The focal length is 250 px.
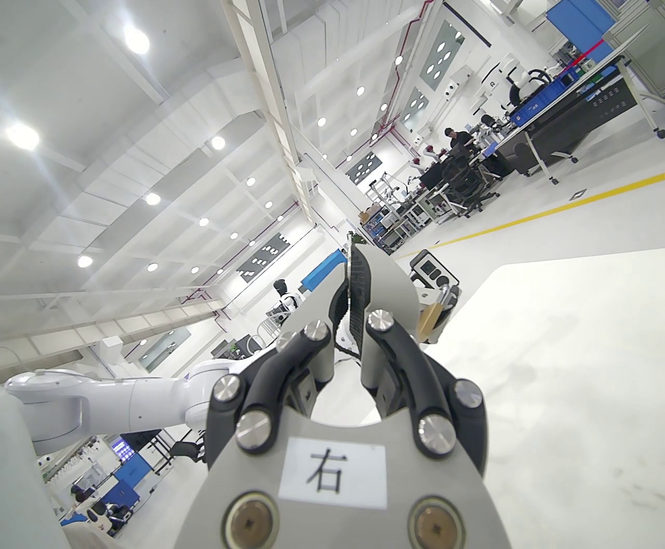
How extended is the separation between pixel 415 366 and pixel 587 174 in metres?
3.192

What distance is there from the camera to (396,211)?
20.981 ft

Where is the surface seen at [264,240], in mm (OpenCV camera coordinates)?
(-1967, -643, 6892)

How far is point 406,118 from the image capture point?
22.079 feet

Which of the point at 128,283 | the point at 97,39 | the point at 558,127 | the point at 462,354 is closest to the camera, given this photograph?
the point at 462,354

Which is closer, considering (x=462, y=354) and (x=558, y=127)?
(x=462, y=354)

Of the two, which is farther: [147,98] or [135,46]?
[147,98]

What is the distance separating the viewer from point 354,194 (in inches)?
232.71

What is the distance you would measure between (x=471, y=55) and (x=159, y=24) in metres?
5.738

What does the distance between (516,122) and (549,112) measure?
29.9 cm

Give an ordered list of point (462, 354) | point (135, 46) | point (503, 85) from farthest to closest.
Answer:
1. point (503, 85)
2. point (135, 46)
3. point (462, 354)

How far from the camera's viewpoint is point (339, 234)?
6957mm

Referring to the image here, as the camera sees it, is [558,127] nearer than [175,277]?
Yes

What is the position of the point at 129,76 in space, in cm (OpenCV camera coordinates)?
(-201.8, -182.6, 219.1)

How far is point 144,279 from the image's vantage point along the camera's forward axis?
4987mm

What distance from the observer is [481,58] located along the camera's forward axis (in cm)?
480.4

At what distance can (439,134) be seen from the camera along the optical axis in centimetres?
629.9

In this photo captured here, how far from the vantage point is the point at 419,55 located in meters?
5.596

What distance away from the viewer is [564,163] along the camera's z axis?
2.765m

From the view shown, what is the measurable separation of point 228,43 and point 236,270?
510.1cm

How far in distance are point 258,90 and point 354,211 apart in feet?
10.772

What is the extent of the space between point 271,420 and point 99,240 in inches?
189.70

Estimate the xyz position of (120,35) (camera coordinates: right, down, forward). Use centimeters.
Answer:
(-186.2, -196.8, 186.0)
